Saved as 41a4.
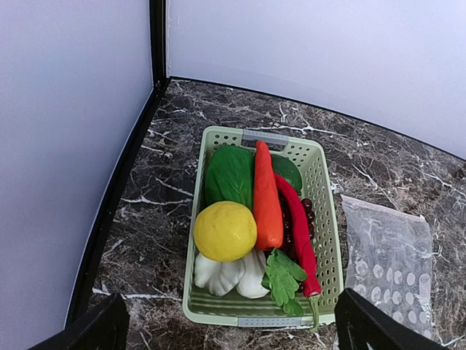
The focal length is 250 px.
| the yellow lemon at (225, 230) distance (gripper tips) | 18.2 centimetres. |
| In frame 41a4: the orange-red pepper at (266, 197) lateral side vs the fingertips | Right. |
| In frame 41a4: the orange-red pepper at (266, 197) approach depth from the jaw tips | 23.3 centimetres. |
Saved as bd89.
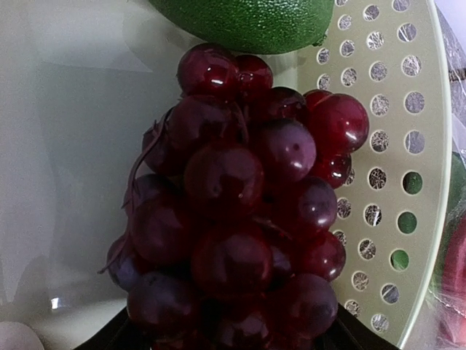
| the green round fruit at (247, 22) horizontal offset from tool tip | Right: 0.4 centimetres. |
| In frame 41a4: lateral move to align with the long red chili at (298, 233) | Right: 9.5 centimetres. |
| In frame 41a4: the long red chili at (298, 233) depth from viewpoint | 32.7 centimetres. |
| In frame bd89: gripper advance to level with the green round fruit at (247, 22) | 2.0 centimetres. |
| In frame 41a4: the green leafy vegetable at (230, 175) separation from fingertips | 29.0 centimetres. |
